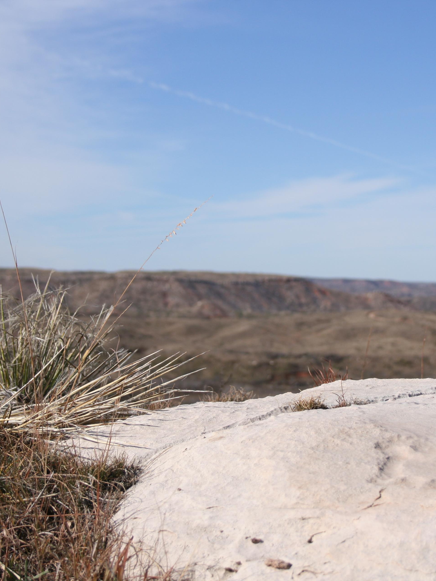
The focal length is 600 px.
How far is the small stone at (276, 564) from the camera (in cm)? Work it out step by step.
Opposite edges: (265, 560), (291, 567)
Real size ≈ 9.3 cm
Size in the image = √((291 - 265)² + (567 - 560)²) = 27 px
Distance = focal length · real size / size in the image = 600 · 9.3 / 27 = 206.7 cm
